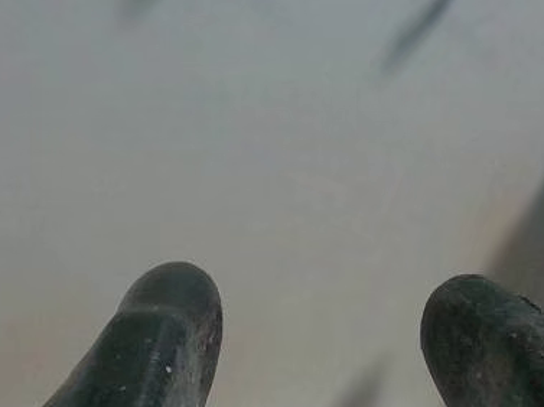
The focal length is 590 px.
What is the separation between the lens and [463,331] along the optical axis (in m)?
0.09

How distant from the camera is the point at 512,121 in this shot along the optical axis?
173mm

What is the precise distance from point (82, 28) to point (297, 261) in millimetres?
83

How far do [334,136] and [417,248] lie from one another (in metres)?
0.05

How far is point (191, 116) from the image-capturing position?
0.15m

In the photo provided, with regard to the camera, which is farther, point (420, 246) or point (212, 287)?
point (420, 246)

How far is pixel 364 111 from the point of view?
0.16 metres

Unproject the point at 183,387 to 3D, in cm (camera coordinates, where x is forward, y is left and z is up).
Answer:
(7.1, 1.1, -2.3)

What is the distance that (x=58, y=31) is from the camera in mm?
134

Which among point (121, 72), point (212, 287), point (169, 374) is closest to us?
point (169, 374)

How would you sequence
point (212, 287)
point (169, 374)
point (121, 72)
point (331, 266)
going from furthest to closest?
point (331, 266) → point (121, 72) → point (212, 287) → point (169, 374)

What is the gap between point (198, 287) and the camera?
0.09 meters

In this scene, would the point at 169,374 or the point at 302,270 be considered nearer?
the point at 169,374

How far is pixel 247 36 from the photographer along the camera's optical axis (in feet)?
0.48

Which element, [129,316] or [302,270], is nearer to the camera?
[129,316]

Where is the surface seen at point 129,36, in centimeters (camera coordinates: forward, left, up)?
(13.9, 3.3, 3.8)

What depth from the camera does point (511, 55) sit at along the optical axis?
0.17 meters

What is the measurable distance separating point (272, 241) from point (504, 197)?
7.5cm

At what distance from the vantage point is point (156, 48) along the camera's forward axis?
0.14 metres

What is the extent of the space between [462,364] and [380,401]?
0.427 ft

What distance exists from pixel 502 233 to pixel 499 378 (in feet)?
0.41

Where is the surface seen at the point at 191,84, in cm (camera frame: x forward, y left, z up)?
(14.6, 1.9, 2.9)

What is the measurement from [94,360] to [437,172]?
0.13 metres
